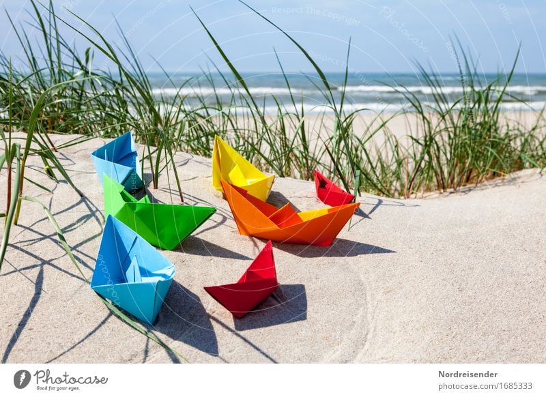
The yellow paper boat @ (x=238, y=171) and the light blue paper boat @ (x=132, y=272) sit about 343 millimetres from each other.
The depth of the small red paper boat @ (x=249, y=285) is 1019 millimetres.
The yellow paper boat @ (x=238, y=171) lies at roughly 1329 millimetres from the camera.
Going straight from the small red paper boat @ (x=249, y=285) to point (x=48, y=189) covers 481 millimetres.
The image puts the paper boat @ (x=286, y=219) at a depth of 1195 millimetres.
